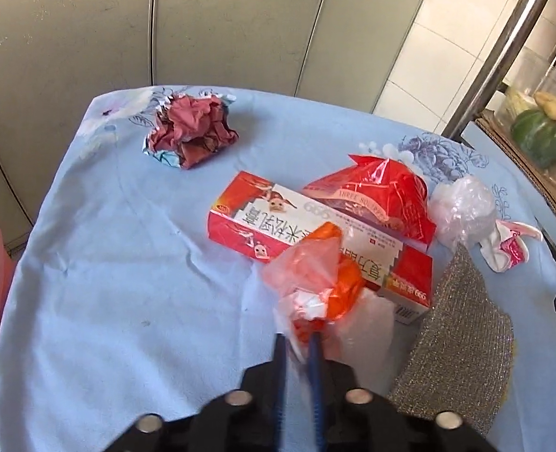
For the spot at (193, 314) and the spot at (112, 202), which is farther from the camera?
spot at (112, 202)
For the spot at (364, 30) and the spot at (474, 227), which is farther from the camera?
spot at (364, 30)
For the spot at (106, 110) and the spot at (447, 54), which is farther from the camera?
spot at (447, 54)
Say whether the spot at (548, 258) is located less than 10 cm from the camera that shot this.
No
